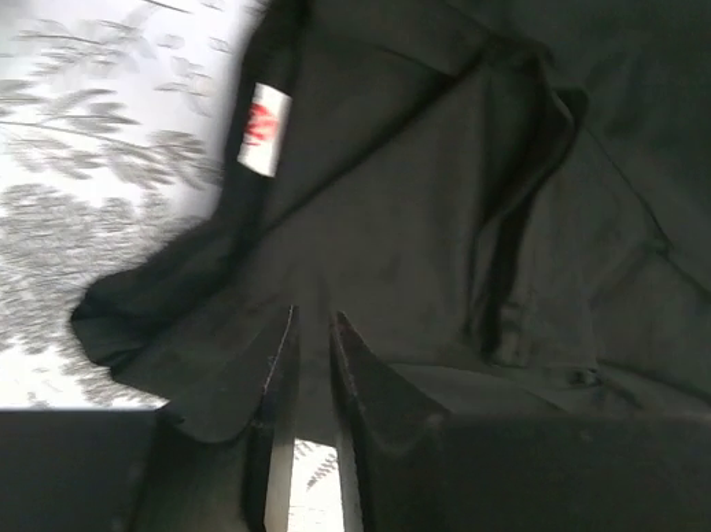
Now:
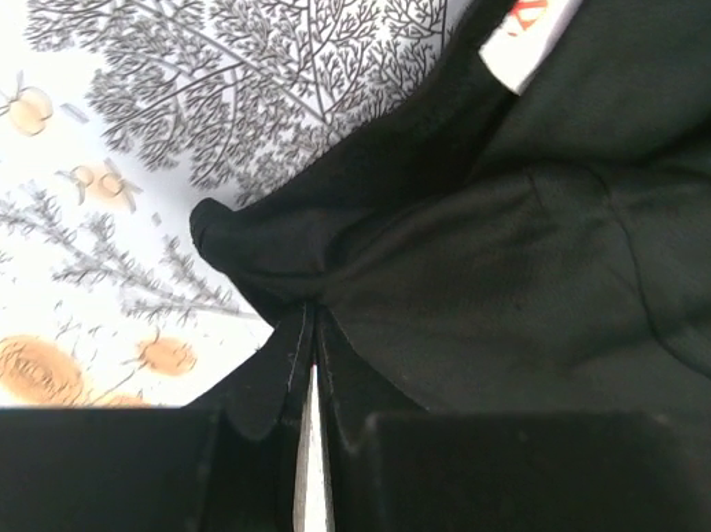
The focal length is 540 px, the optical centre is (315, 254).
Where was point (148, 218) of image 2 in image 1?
[9, 384]
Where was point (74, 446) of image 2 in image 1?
on the gripper
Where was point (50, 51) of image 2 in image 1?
out of view
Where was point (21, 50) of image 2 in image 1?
out of view
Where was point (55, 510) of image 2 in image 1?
on the gripper
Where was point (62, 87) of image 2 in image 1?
out of view
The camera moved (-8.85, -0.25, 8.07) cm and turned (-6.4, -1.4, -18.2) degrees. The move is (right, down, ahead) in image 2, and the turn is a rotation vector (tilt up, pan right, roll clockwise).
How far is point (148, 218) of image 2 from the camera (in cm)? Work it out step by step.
Same point in image 1: (9, 384)
Lens distortion: small
Corrected for the turn = (9, 384) rotated by (6.4, 1.4, 18.2) degrees = (14, 225)
Parallax in x = 14 - 148 = -134 px
Pixels from centre = 14 - 315 = -301 px
Depth = (focal length · move right - pixels from centre · move ahead) / parallax = (540 · (-8.85) - (-301) · 8.07) / (-134) = (-4779 - (-2429.07)) / (-134) = -2349.93 / (-134) = 17.5 cm
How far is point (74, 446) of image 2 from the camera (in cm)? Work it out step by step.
Same point in image 1: it moves with the camera, so can't triangulate
Depth ≈ 3.2 cm
